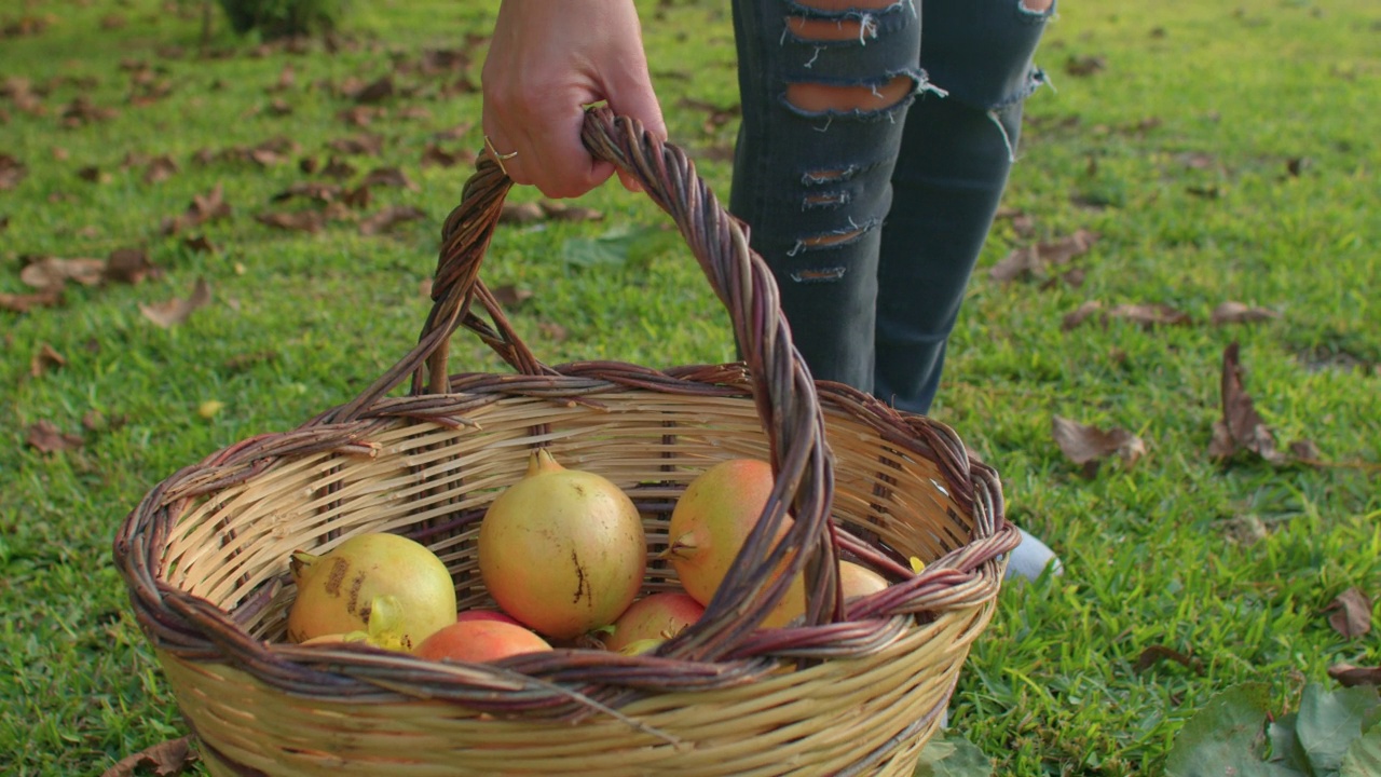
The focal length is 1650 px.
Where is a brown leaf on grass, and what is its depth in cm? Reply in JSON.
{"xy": [1239, 417], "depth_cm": 134.9}
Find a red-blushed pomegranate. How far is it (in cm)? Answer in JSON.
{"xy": [562, 549], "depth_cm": 92.0}
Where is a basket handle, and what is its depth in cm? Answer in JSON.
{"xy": [750, 335], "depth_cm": 78.0}
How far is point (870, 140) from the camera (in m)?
1.018
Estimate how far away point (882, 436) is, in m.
1.007
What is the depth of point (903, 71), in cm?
99.7
